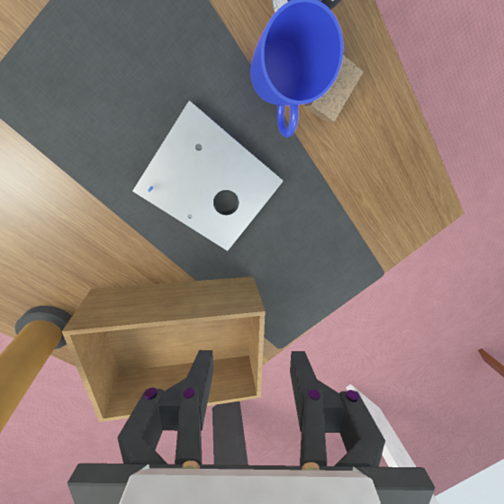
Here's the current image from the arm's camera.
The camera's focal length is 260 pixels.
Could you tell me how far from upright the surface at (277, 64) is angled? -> 90°
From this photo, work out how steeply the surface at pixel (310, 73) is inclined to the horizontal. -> 85°
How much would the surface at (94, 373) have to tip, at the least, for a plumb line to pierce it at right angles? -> 90°
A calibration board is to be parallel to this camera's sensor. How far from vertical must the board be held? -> 62°
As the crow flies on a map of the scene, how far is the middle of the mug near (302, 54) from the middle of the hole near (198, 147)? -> 15 centimeters
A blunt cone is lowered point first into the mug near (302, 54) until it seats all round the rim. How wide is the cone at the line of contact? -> 8 centimeters
